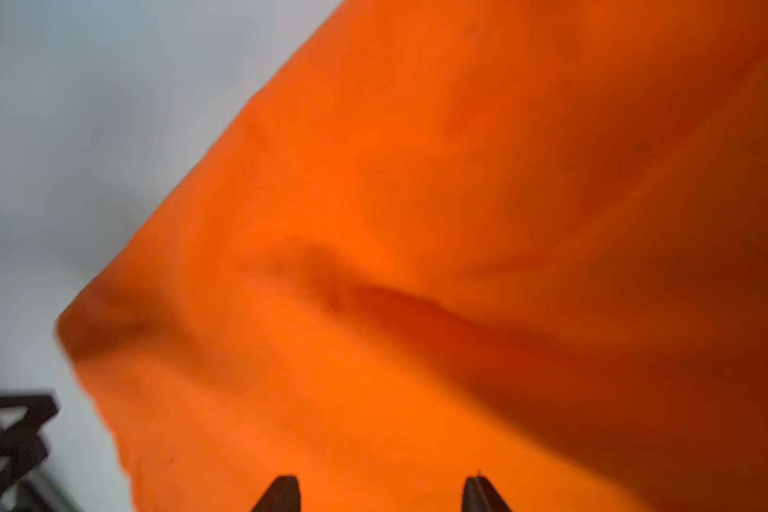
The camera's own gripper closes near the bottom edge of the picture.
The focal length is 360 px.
Question: What is the two-direction offset between the gripper axis and the fabric near 474,252?
(a) 1.4 inches left; 1.6 inches down
(b) 1.4 inches left; 1.6 inches up
(c) 1.4 inches right; 1.6 inches up
(d) 1.4 inches right; 1.6 inches down
Answer: (c)

Question: After a 1 inch push forward along its pointing axis, is the end effector still shy of the fabric near 474,252?
(a) Yes
(b) No
Answer: (a)

